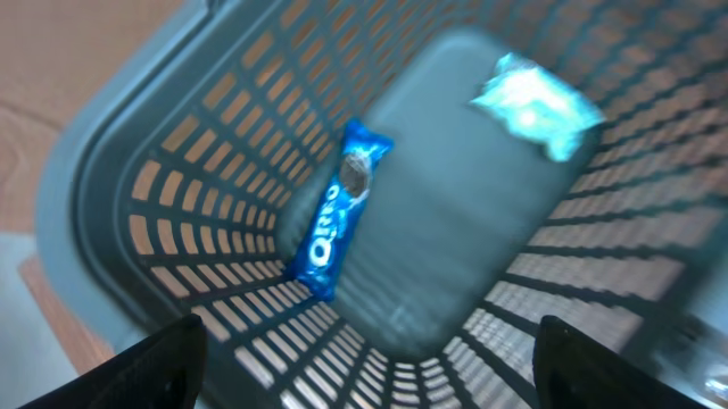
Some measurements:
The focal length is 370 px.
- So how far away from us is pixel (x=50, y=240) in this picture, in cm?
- 18.1 cm
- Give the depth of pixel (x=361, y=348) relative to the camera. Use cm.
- 35.4 cm
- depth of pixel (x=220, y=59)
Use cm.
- 22.2 cm
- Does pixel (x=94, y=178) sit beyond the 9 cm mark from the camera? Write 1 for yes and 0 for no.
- 1
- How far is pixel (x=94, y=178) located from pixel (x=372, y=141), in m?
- 0.260 m
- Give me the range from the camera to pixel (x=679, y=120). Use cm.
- 29.2 cm
